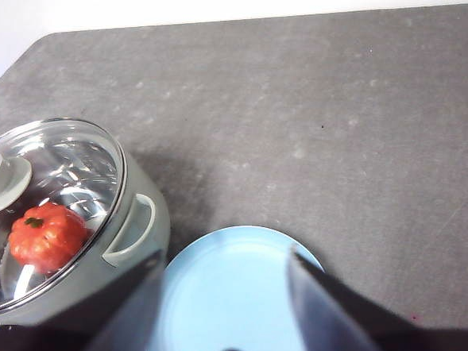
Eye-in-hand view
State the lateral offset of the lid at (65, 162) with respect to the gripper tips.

201 mm left

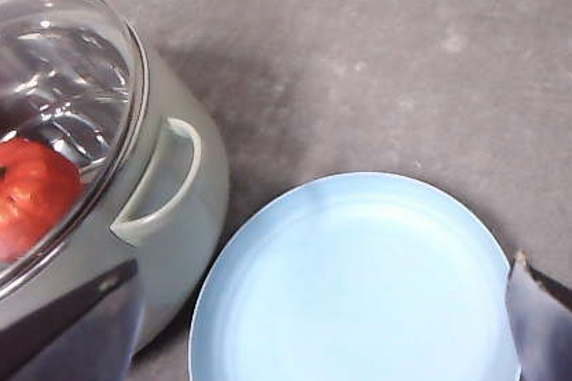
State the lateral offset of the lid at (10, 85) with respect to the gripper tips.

226 mm left

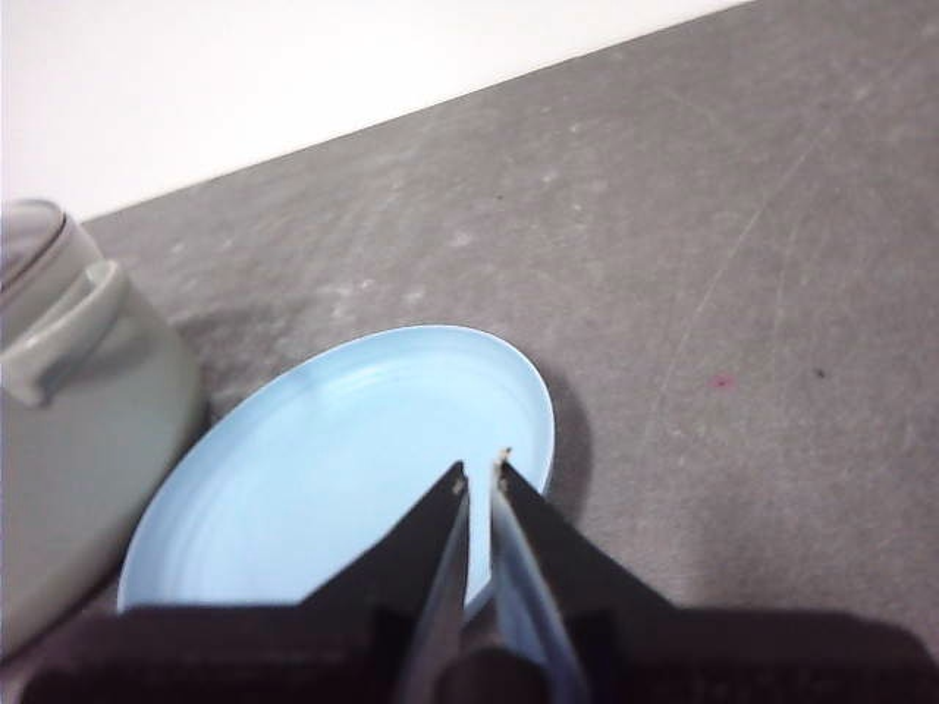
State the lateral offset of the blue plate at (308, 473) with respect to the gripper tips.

86 mm left

